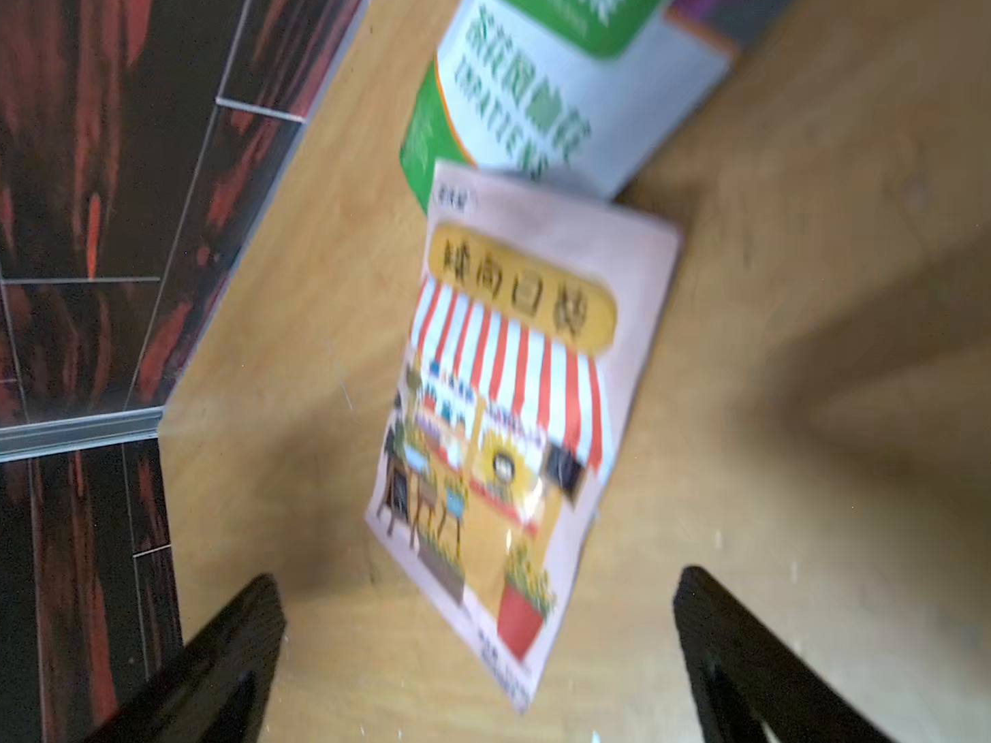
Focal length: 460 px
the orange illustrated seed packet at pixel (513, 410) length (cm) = 17.8
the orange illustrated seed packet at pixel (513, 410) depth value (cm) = 16.5
